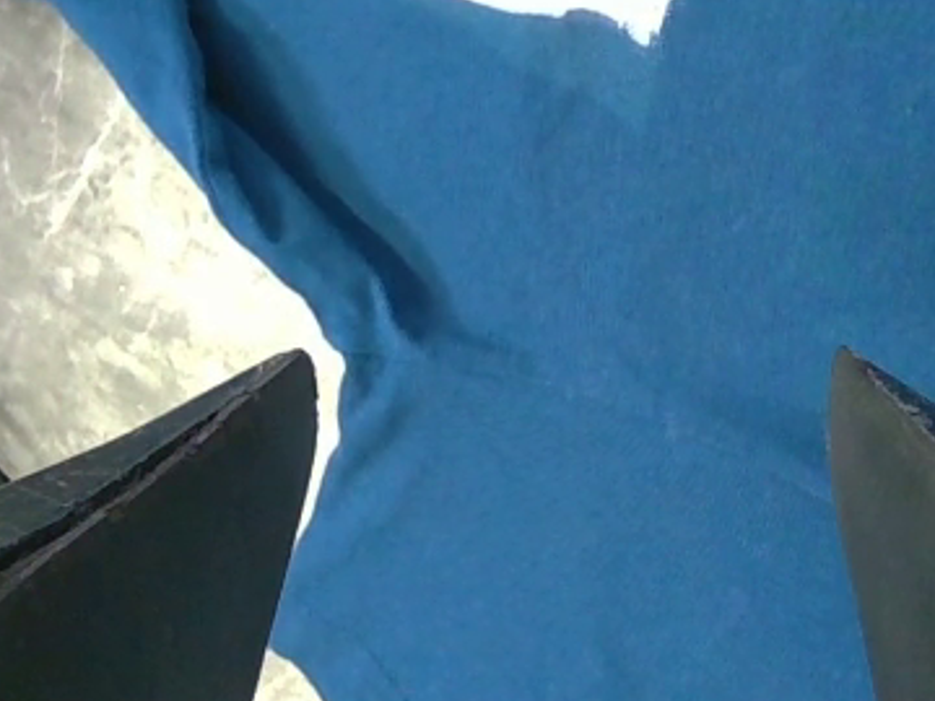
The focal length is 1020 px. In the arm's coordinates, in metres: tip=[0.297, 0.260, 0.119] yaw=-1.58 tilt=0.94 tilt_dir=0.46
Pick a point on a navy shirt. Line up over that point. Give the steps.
Navy shirt: at (653, 16)
Spot straight below the gripper: (818, 305)
Offset right in the picture ≈ -0.043 m
Offset up in the picture ≈ 0.069 m
Picture right, in the arm's axes = (cos(yaw), sin(yaw)) = (cos(-1.58), sin(-1.58)) = (-0.009, -1.000)
Picture up, in the arm's axes = (-sin(yaw), cos(yaw)) = (1.000, -0.009)
Move = offset right × picture right + offset up × picture up = -0.043 × (-0.009, -1.000) + 0.069 × (1.000, -0.009) = (0.069, 0.042) m
New position = tip + move = (0.297, 0.260) + (0.069, 0.042) = (0.366, 0.302) m
Length of the move = √(0.069² + 0.042²) = 0.081 m
Lined up already (within 0.02 m)? 0.081 ≥ 0.02, so no
